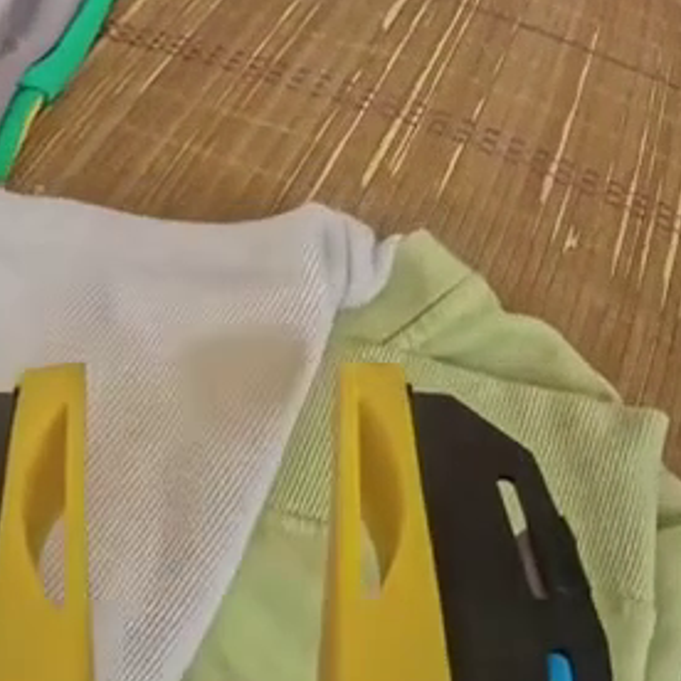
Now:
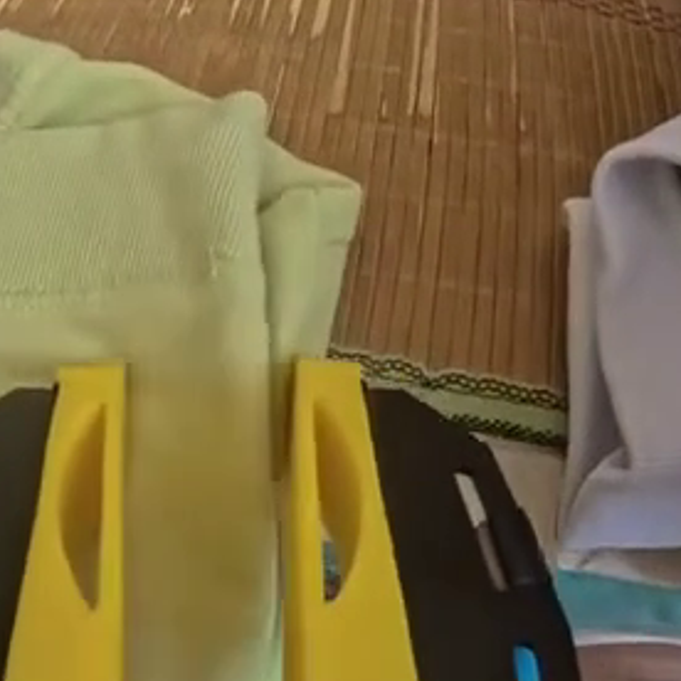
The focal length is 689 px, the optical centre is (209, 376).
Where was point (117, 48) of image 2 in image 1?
[504, 270]
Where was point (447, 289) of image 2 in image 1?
out of view
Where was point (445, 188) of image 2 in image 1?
out of view
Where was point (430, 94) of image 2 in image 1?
out of view
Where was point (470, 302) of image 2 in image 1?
out of view
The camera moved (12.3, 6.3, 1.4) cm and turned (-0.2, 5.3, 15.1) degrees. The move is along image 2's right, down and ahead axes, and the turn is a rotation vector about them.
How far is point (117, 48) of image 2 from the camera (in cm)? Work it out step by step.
In image 1: (504, 270)
Lens distortion: too large to triangulate
Estimated depth: about 27.2 cm
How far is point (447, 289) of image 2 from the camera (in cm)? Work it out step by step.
In image 1: out of view, so can't triangulate
Estimated depth: about 21.1 cm
